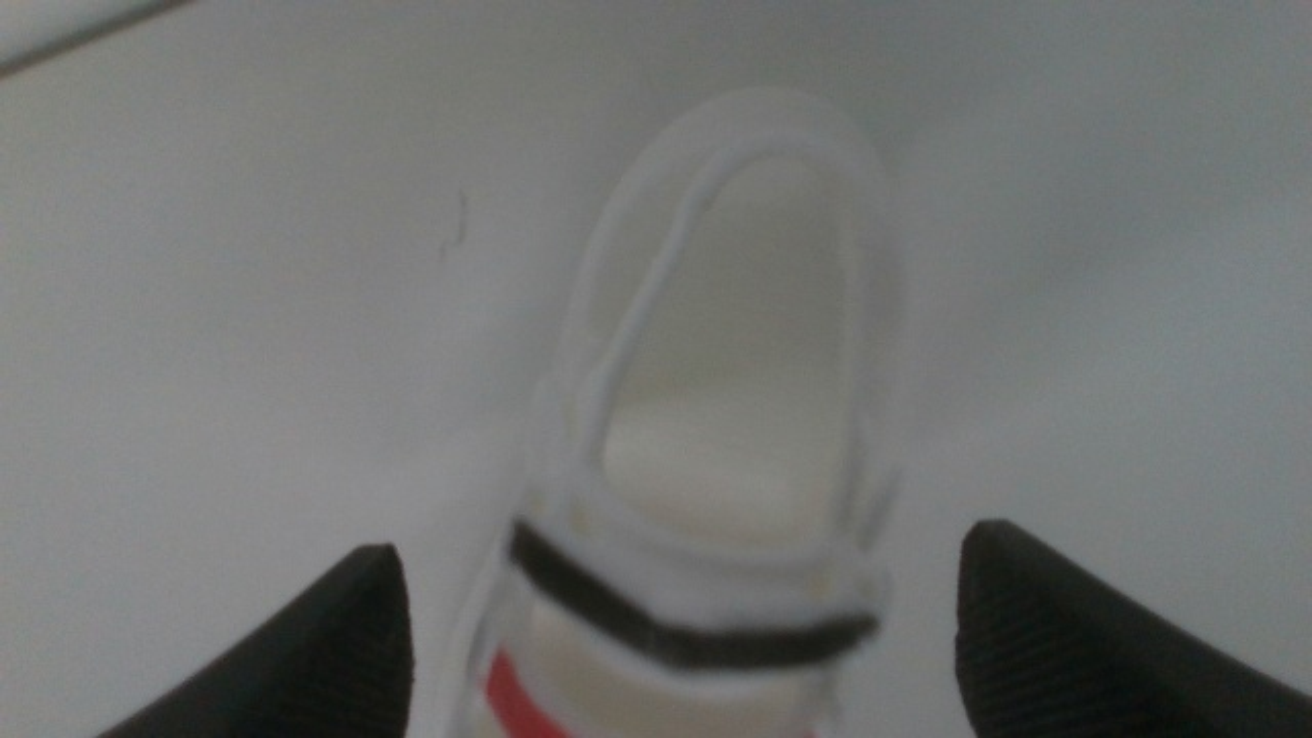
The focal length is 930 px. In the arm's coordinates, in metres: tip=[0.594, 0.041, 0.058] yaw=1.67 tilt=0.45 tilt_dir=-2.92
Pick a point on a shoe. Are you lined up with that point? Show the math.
Shoe: at (716, 452)
Going straight down, the gripper lands at: (695, 596)
Gap right in the image ~ 0.003 m
Gap up in the image ~ 0.018 m
Image right, in the arm's axes = (cos(yaw), sin(yaw)) = (cos(1.67), sin(1.67)) = (-0.099, 0.995)
Image up, in the arm's axes = (-sin(yaw), cos(yaw)) = (-0.995, -0.099)
Move = gap right * image right + gap up * image up = 0.003 * (-0.099, 0.995) + 0.018 * (-0.995, -0.099) = (-0.018, 0.001) m
Target = tip + move = (0.594, 0.041) + (-0.018, 0.001) = (0.576, 0.042) m
Distance to move = sqrt((-0.018)**2 + 0.001**2) = 0.018 m
Lined up (within 0.02 m)? 0.018 < 0.02, so yes
